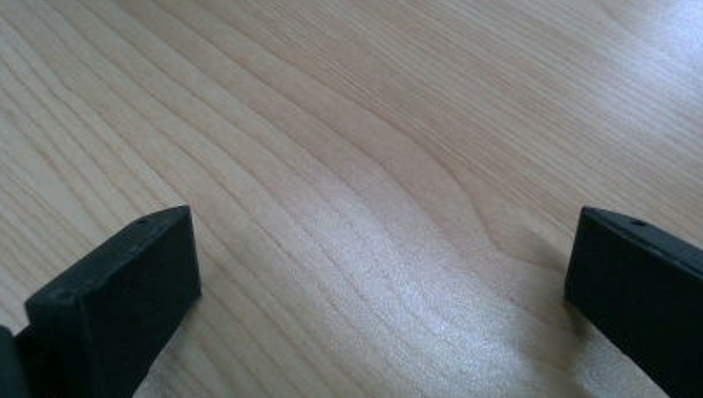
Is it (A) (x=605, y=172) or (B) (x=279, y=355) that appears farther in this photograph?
(A) (x=605, y=172)

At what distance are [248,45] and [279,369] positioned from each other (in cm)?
10.7

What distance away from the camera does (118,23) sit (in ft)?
0.455

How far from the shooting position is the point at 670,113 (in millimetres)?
122

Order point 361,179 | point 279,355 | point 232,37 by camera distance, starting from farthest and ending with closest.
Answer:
point 232,37
point 361,179
point 279,355

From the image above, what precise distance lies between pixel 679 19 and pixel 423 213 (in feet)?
0.420

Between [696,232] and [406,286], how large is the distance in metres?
0.082

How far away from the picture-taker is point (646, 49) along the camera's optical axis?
13.4cm

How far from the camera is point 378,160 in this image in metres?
0.114

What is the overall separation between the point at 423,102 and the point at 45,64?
13.1 cm

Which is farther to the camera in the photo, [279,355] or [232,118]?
[232,118]

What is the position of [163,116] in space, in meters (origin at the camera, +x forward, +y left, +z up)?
(0.120, 0.060, 0.026)

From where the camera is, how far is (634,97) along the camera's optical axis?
0.124 m

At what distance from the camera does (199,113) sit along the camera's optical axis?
4.73 inches

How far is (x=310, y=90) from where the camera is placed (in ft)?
0.410

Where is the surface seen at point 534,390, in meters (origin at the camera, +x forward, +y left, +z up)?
(0.087, -0.042, -0.044)

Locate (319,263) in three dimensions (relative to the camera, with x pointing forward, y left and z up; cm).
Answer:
(10.0, 0.8, -1.7)

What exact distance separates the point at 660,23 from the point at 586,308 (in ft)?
0.399

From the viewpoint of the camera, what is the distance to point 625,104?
0.404 feet

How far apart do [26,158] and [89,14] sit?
64mm

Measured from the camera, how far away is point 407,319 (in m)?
0.094

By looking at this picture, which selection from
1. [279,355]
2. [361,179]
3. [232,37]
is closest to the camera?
[279,355]

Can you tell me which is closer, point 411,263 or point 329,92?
point 411,263
